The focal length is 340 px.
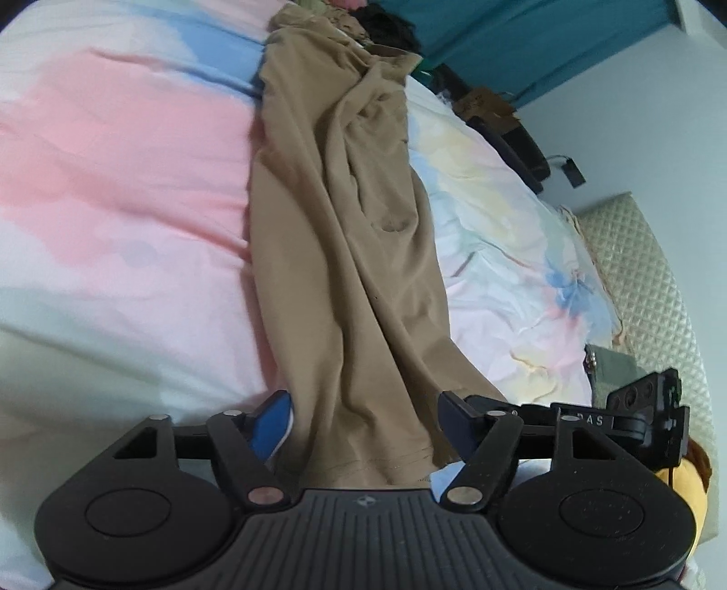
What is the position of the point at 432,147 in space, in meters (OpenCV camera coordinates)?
(0.124, -0.313, 0.566)

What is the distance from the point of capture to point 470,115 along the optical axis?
1.52 metres

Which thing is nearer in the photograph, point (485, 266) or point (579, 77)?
point (485, 266)

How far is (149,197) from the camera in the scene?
0.557ft

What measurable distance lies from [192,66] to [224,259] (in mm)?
201

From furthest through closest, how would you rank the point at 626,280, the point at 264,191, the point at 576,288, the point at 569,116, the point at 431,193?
the point at 569,116
the point at 626,280
the point at 576,288
the point at 431,193
the point at 264,191

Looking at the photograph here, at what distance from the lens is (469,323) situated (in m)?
0.40

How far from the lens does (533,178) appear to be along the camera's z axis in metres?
1.56

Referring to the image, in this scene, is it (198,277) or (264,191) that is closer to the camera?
(198,277)

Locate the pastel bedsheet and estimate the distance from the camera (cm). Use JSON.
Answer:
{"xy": [113, 181], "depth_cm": 15.2}

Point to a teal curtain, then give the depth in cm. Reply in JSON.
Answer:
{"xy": [500, 41], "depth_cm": 125.9}

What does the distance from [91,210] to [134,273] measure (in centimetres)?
5.1

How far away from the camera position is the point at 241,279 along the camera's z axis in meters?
0.21

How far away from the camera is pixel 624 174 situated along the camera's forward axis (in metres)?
1.31

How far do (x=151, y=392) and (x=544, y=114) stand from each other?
7.586 feet

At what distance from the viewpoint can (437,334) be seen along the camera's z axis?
301 mm

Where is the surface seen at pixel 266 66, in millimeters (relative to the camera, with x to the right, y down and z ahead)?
(-102, -253, 263)

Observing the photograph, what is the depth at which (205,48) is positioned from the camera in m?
0.23

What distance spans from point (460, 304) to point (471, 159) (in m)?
0.48

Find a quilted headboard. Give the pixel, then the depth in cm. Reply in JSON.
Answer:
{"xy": [644, 282], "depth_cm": 117.1}
